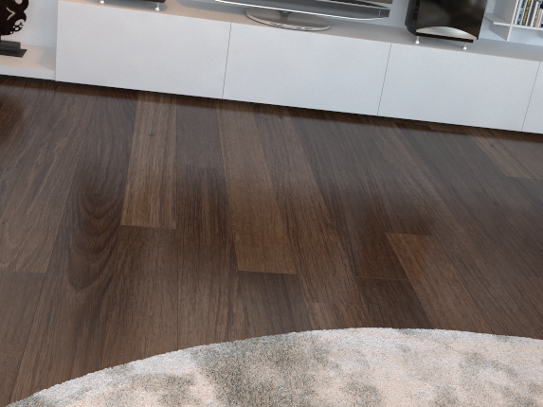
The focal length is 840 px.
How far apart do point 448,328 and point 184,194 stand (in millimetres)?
910

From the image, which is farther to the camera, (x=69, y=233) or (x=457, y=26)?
(x=457, y=26)

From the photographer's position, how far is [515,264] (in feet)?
7.71

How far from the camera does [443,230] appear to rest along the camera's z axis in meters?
2.50

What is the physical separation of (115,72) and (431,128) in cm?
130

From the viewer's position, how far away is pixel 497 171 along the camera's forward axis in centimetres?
308

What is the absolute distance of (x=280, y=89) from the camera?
3.36 m

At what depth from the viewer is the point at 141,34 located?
3.22 m

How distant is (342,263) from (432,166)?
96 centimetres

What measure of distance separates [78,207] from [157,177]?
0.34 meters

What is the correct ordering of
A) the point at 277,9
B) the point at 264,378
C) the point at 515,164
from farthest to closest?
the point at 277,9
the point at 515,164
the point at 264,378

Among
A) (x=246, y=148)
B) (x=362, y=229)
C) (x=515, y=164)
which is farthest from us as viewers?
(x=515, y=164)

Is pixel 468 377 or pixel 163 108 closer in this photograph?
pixel 468 377

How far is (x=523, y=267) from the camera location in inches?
92.1

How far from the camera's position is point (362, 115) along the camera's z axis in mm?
3493

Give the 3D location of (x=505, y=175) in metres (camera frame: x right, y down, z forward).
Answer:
(0.86, -0.10, 3.05)

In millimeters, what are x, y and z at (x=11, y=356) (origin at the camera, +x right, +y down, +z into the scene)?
(-502, 297, 1647)

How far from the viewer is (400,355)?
182cm

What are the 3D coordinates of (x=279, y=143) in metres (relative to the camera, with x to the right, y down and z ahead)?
(0.03, -0.22, 3.02)

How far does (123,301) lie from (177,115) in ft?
4.50

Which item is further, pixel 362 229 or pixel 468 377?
pixel 362 229

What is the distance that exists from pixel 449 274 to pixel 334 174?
2.28ft

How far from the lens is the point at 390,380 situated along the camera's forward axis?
1.73m
